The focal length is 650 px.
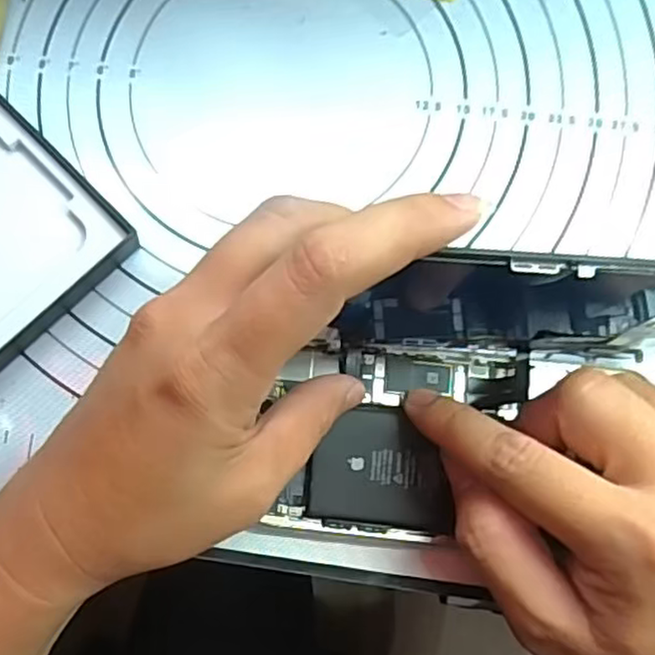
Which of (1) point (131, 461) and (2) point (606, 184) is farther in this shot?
(2) point (606, 184)

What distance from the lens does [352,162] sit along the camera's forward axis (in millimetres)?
298

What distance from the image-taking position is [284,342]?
17.2 cm

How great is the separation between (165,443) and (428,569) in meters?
0.12

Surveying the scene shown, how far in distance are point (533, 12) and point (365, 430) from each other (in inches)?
7.56

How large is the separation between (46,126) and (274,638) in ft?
1.24

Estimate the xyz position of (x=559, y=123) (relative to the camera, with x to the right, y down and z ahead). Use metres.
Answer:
(0.087, -0.077, 0.310)

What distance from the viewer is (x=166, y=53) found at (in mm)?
295

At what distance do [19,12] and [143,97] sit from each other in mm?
66

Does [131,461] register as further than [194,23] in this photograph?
No

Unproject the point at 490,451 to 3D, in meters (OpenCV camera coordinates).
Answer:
(0.049, 0.041, 0.218)

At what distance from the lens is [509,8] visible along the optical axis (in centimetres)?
32.4

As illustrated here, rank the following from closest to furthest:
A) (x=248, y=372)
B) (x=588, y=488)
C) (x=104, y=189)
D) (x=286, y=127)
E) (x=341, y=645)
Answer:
(x=248, y=372)
(x=588, y=488)
(x=104, y=189)
(x=286, y=127)
(x=341, y=645)

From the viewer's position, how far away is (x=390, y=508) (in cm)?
24.3

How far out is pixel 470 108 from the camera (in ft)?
1.01

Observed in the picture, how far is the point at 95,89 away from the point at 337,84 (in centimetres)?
10.2

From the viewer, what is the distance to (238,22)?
30.6cm

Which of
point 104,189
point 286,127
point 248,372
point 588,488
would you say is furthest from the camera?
point 286,127

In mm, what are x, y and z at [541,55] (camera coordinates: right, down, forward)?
(81, -105, 319)

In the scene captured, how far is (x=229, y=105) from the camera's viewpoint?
29.7 centimetres

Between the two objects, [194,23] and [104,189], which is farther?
[194,23]

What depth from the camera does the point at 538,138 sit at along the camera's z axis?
307 millimetres

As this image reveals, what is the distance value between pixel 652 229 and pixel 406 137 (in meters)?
0.10
